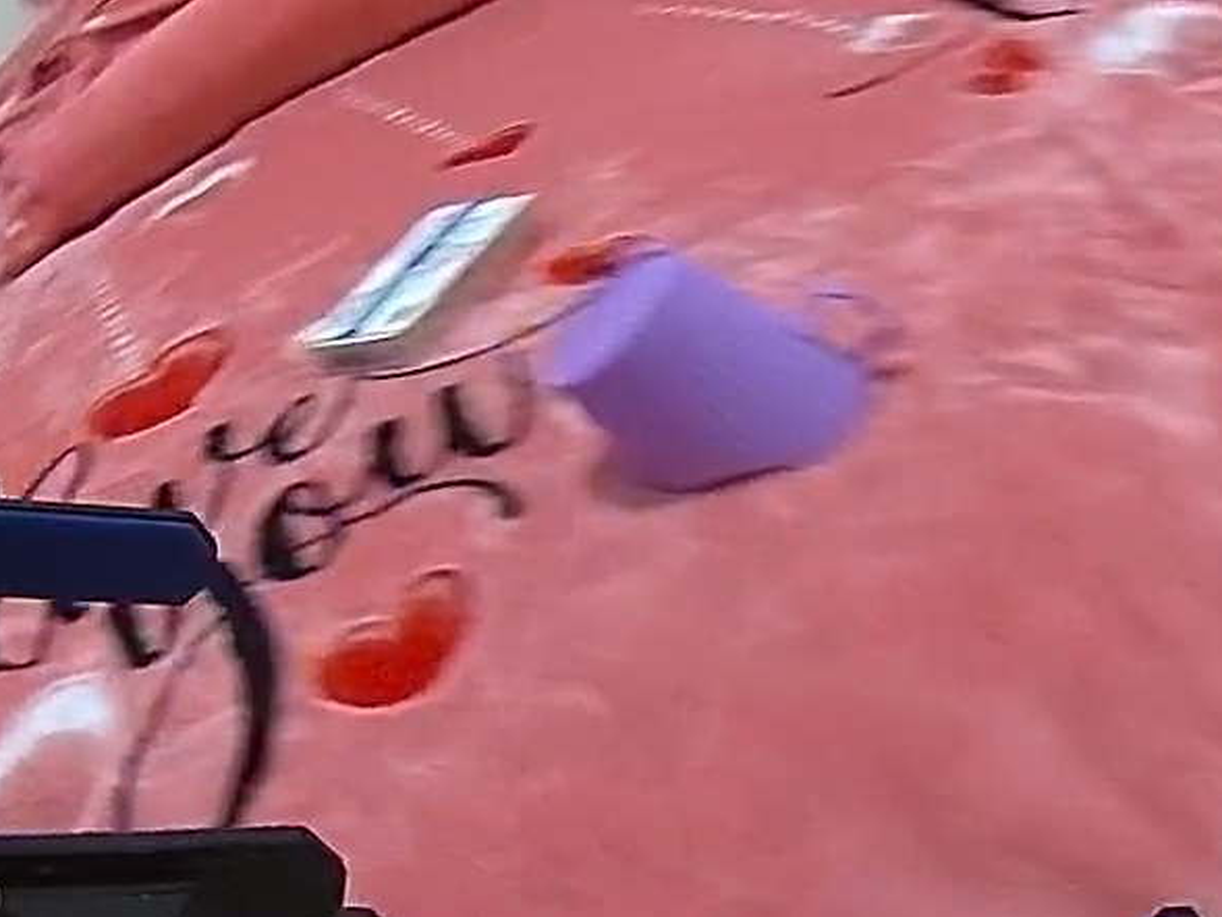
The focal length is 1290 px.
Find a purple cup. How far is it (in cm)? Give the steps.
Location: (702, 386)
Edge pixels: (546, 344), (863, 418)
Size in the image = √((863 − 546)² + (418 − 344)²) = 326 px
Real size ≈ 9.6 cm
Depth = focal length × real size ÷ size in the image = 1290 × 9.6 ÷ 326 = 38.0 cm
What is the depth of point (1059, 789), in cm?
27.9
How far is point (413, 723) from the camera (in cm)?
33.5
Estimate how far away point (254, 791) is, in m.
0.334
